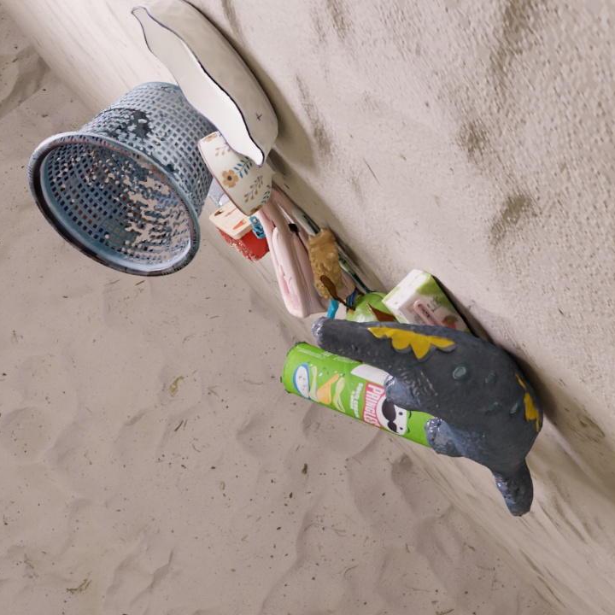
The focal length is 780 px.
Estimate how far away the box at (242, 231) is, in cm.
134.4
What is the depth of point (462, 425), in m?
0.750
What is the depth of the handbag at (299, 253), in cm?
119.2
